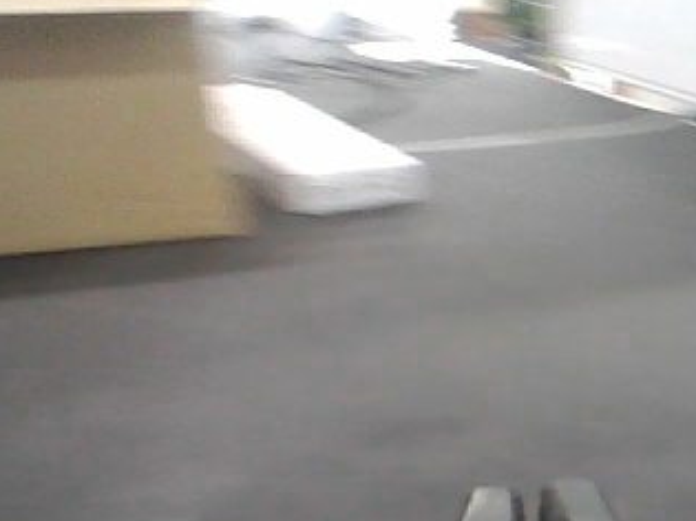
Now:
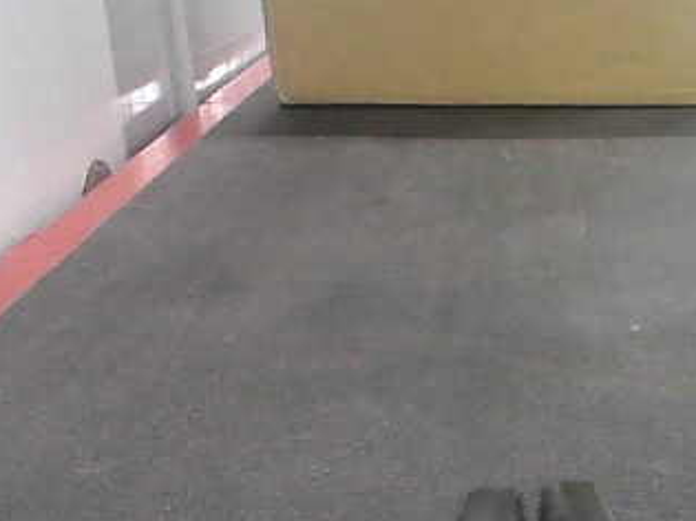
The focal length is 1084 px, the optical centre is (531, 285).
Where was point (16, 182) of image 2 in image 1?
out of view
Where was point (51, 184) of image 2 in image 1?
out of view
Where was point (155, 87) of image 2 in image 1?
out of view
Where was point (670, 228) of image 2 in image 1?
[204, 391]
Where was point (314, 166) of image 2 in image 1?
out of view
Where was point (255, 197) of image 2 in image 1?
out of view
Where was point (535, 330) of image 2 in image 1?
out of view
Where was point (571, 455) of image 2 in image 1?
out of view
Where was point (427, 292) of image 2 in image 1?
out of view
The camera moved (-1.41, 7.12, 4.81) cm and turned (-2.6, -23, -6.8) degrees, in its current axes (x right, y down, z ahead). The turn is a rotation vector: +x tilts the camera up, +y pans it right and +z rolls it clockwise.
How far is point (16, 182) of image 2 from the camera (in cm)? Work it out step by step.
Match in image 1: out of view, so can't triangulate
Depth ≈ 79.5 cm
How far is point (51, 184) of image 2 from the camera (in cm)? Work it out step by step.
Match in image 1: out of view, so can't triangulate
Depth ≈ 85.1 cm
